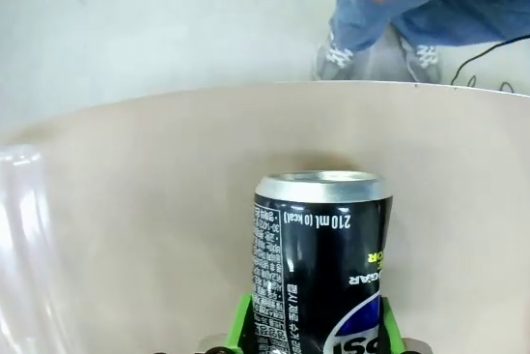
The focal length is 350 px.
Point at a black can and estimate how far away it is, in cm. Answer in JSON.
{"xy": [320, 221], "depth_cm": 11.2}
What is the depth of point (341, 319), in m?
0.120
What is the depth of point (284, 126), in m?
0.150
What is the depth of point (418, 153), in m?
0.152
